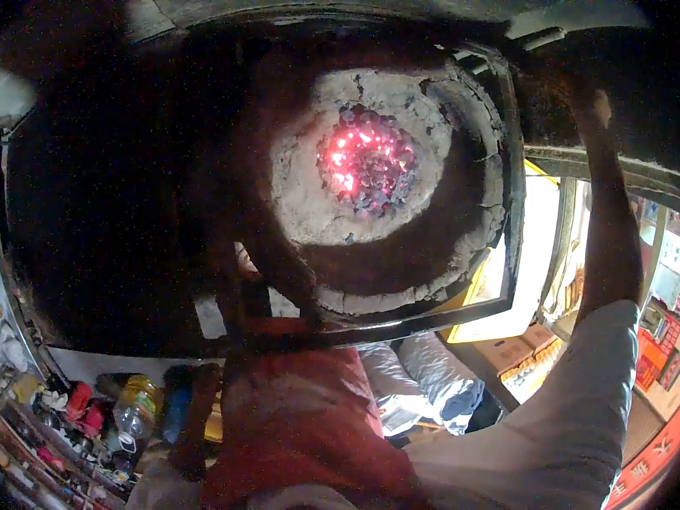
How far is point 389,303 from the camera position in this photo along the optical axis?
0.488 metres

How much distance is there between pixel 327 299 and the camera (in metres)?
0.465

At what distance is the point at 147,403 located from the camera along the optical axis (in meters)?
1.045

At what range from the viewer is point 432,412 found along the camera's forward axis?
100.4 centimetres

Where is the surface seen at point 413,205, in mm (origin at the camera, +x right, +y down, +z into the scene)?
(174, -116, 593)

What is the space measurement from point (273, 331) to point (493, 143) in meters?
0.661

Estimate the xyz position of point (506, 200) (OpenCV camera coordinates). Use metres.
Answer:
(0.357, -0.117, 0.470)

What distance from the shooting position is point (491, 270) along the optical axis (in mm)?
977

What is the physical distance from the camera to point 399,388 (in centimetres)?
104.6

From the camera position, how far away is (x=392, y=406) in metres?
0.960

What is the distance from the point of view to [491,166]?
1.548ft

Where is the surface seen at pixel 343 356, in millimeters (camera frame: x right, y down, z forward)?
(9, 255, 622)

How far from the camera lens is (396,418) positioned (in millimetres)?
1052
